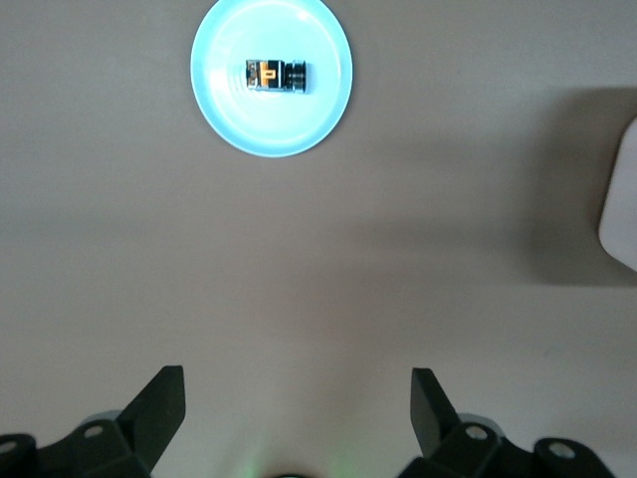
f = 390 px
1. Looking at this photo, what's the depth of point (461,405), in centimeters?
Roughly 60 centimeters
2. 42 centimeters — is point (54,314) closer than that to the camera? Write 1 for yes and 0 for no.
0
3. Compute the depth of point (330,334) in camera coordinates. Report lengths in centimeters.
Roughly 57 centimeters
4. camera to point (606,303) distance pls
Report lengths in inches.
Roughly 21 inches
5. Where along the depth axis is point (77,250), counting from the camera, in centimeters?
Roughly 53 centimeters
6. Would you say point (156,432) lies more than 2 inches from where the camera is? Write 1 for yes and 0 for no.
1
